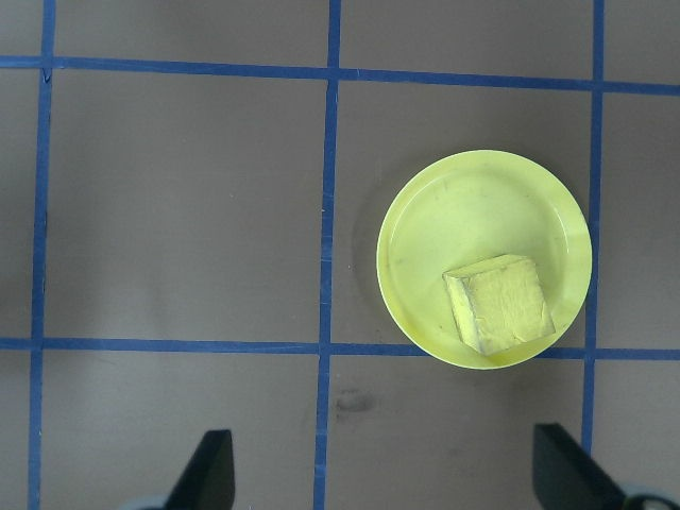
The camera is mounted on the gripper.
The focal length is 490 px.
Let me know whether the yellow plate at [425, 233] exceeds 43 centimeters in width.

No

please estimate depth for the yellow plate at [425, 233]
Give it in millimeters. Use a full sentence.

In this image, the depth of the yellow plate at [425, 233] is roughly 426 millimeters.

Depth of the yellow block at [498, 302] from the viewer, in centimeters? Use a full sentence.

The yellow block at [498, 302] has a depth from the camera of 37.1 centimeters.

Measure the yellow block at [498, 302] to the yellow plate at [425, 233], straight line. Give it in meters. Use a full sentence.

The vector from the yellow block at [498, 302] to the yellow plate at [425, 233] has a length of 0.090 meters.

